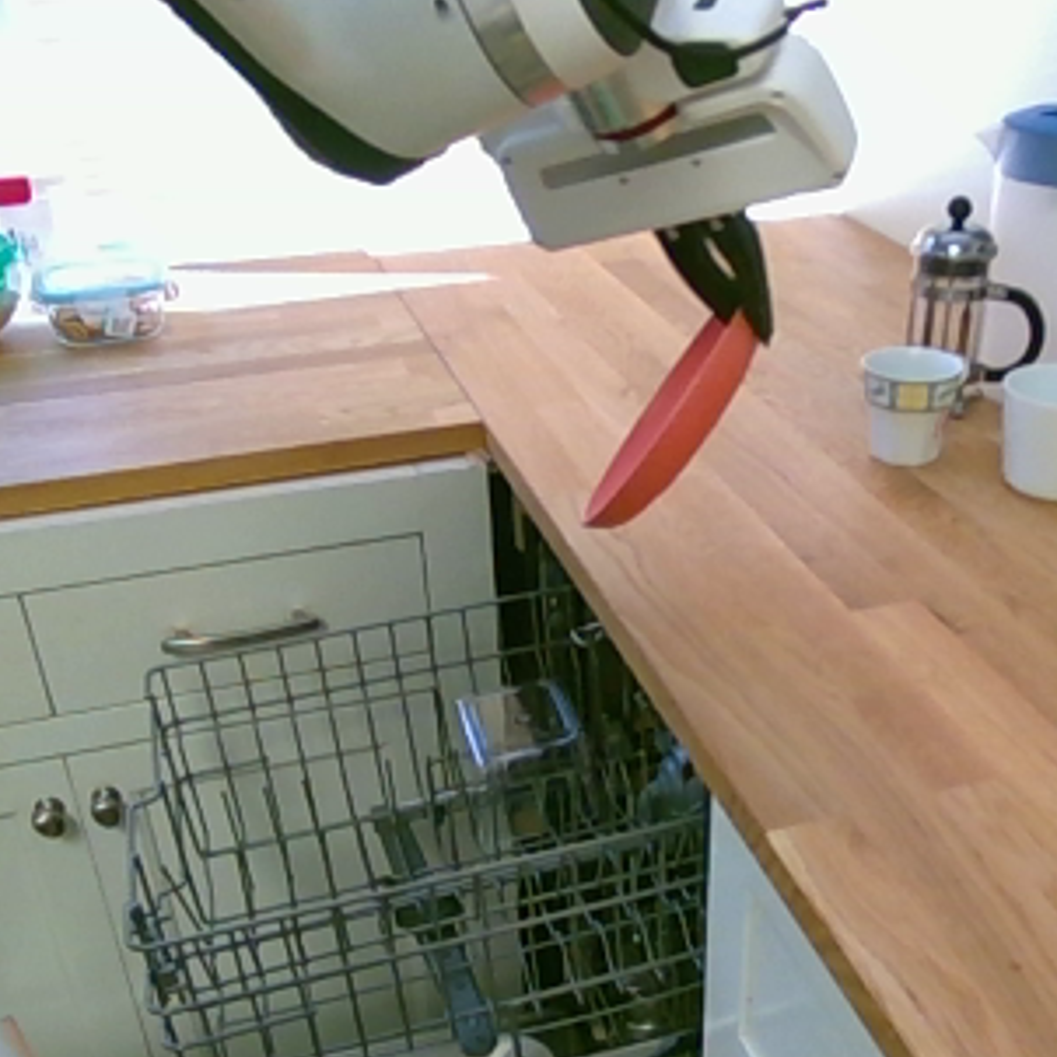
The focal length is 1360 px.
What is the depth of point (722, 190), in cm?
72.6
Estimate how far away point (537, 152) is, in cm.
74.1
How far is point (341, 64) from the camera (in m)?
0.57
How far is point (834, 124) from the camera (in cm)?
68.5
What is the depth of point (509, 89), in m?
0.58
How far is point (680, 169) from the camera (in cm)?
72.3
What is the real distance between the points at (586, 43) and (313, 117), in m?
0.12
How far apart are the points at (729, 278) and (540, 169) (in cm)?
12.2
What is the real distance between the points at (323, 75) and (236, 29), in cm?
5.0
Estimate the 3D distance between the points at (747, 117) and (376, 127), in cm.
20.0
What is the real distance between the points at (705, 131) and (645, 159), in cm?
4.0
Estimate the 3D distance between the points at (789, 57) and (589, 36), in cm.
14.6
